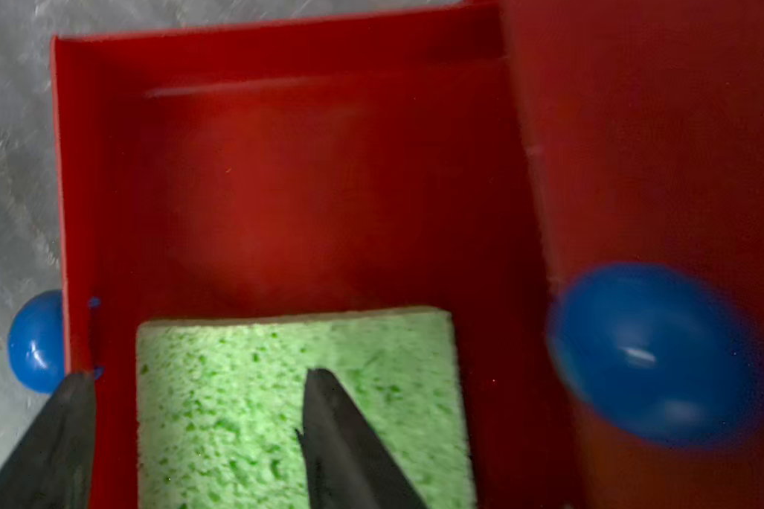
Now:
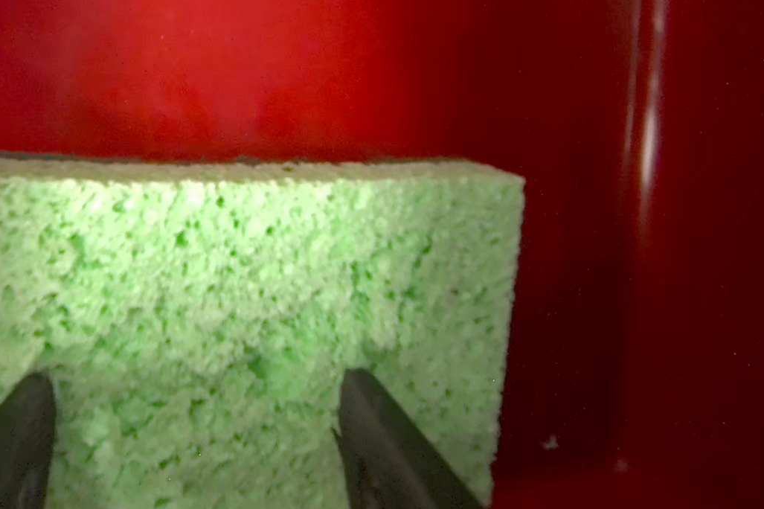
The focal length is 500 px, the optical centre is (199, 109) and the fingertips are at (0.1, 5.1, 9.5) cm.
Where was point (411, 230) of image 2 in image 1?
[384, 347]
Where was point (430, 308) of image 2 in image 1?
[407, 397]
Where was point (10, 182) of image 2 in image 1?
[170, 329]
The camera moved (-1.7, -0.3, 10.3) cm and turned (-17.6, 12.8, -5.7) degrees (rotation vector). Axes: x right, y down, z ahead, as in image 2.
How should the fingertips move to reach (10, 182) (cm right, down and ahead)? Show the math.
Match in image 1: (170, 329)
Lens distortion: small, but non-square pixels can throw off triangulation
Depth by eye ~ 8.2 cm
Right of the camera = (x - centre x) * depth / focal length = (10 - 199) * 8.2 / 500 = -3.1 cm
Down from the camera = (y - centre y) * depth / focal length = (182 - 109) * 8.2 / 500 = 1.2 cm
Offset = (right, down, depth) - fingertips = (-3.1, 1.2, 8.2) - (0.1, 5.1, 9.5) = (-3.2, -3.9, -1.3) cm
Would closing now pinch that exact spot? no
